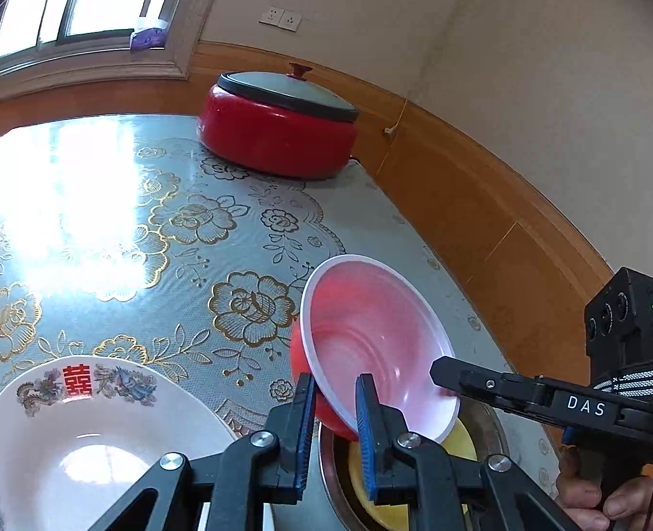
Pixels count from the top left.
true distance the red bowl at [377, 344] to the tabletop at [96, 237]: 32.4 centimeters.
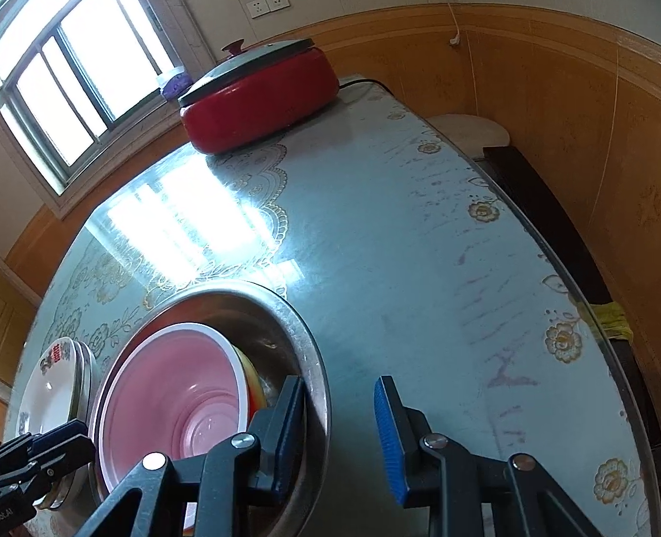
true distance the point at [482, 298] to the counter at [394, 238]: 8.6 centimeters.
